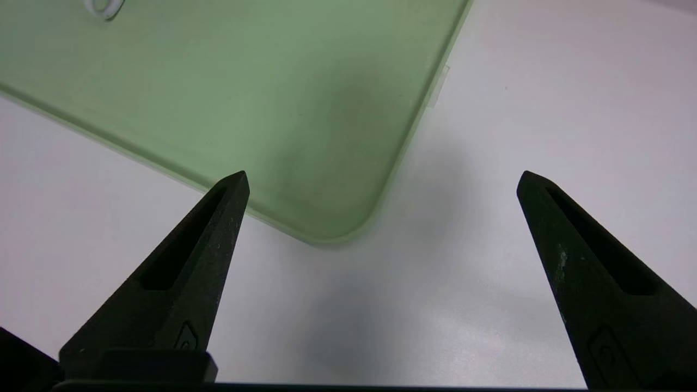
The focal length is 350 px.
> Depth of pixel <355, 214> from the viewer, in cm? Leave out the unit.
22.2
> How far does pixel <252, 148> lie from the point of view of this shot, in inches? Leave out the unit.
9.3
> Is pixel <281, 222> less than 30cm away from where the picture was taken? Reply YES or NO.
YES.
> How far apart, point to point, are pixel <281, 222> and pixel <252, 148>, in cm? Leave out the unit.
5.4
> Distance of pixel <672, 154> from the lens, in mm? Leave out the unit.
208
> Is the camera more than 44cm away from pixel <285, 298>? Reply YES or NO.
NO.
